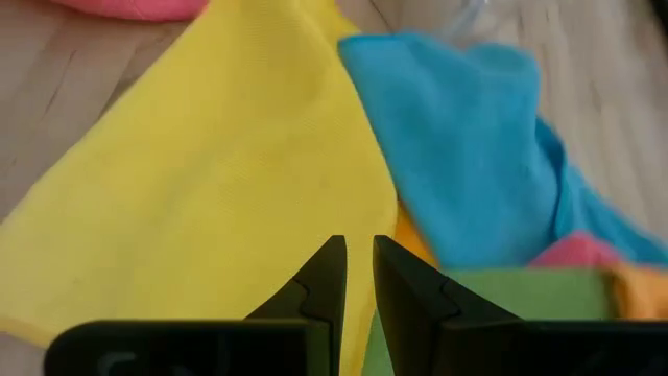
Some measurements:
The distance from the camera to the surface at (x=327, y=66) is 20cm.
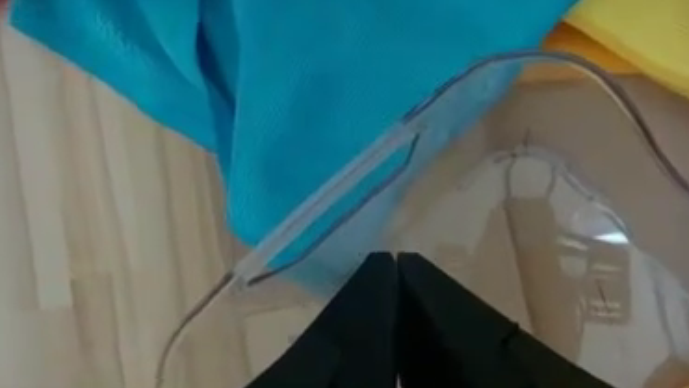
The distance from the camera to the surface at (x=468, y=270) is 27cm.
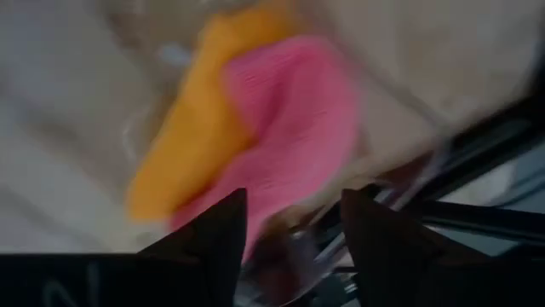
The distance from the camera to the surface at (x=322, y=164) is 19cm.
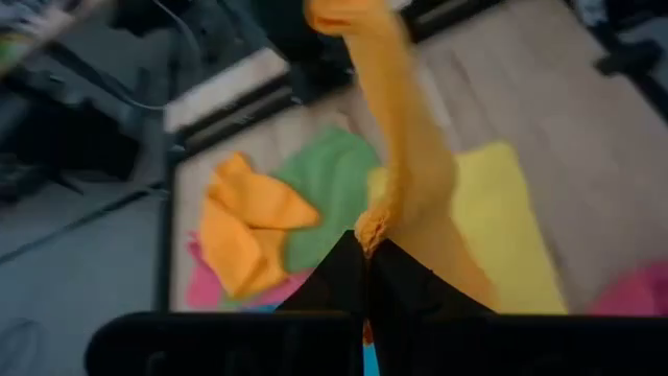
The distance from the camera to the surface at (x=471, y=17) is 53cm.
